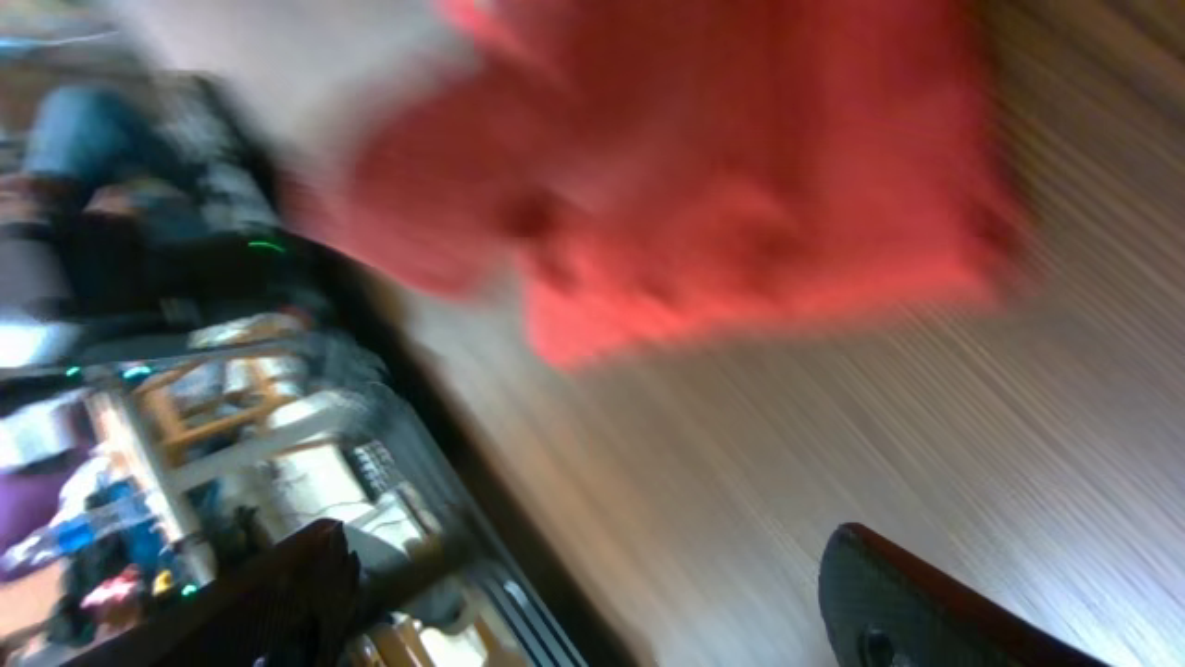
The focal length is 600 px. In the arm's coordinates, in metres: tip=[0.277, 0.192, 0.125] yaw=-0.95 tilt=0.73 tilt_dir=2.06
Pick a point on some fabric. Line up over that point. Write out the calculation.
Fabric: pixel (717, 158)
Spot straight below the gripper: (873, 337)
Offset right in the picture ≈ -0.046 m
Offset up in the picture ≈ 0.054 m
Picture right, in the arm's axes = (cos(yaw), sin(yaw)) = (cos(-0.95), sin(-0.95)) = (0.582, -0.813)
Picture up, in the arm's axes = (-sin(yaw), cos(yaw)) = (0.813, 0.582)
Move = offset right * picture right + offset up * picture up = -0.046 * (0.582, -0.813) + 0.054 * (0.813, 0.582) = (0.017, 0.069) m
Target = tip + move = (0.277, 0.192) + (0.017, 0.069) = (0.294, 0.261) m
Length of the move = sqrt(0.017^2 + 0.069^2) = 0.071 m
Lined up before the move (within 0.02 m)? 0.071 >= 0.02, so no
